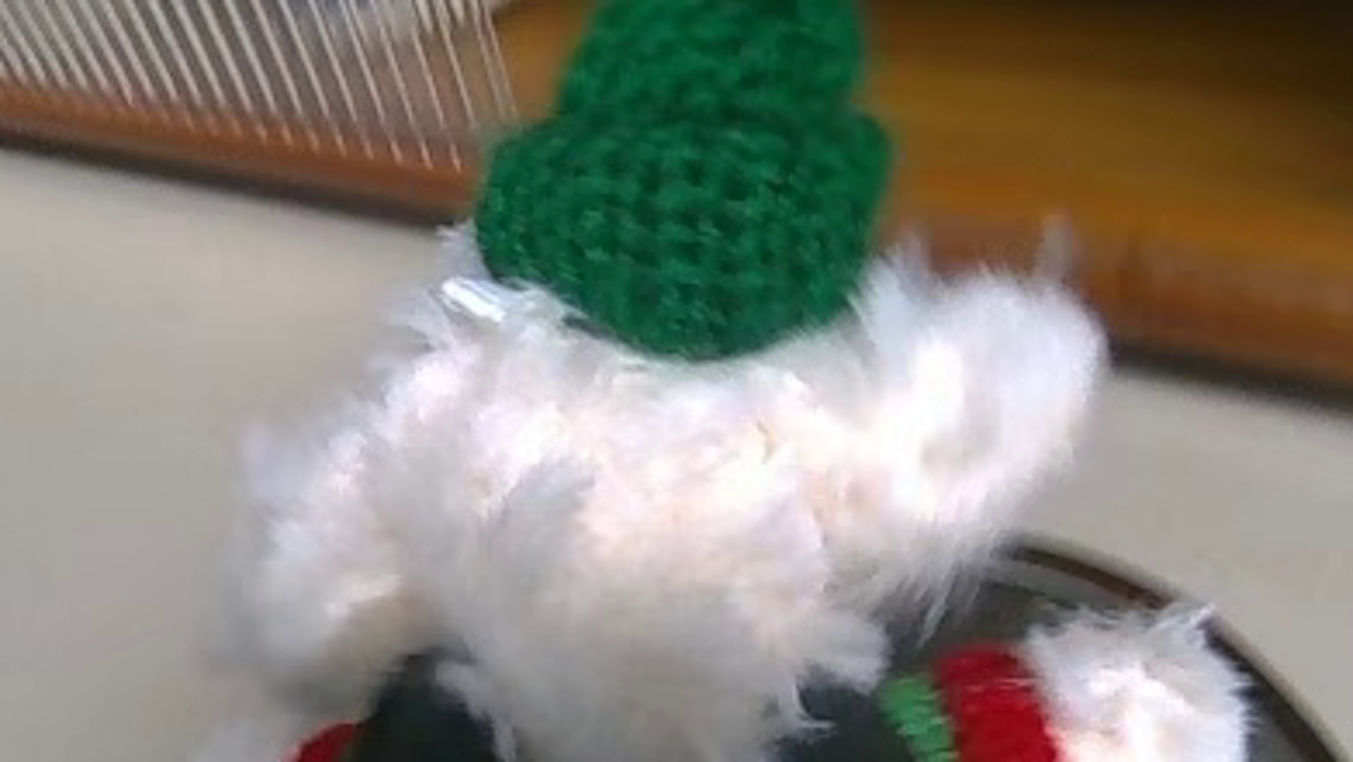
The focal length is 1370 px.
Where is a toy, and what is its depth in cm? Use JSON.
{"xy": [683, 445], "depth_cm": 9.8}
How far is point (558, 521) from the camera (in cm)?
9.4
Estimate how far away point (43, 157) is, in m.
0.378
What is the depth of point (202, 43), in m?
0.309
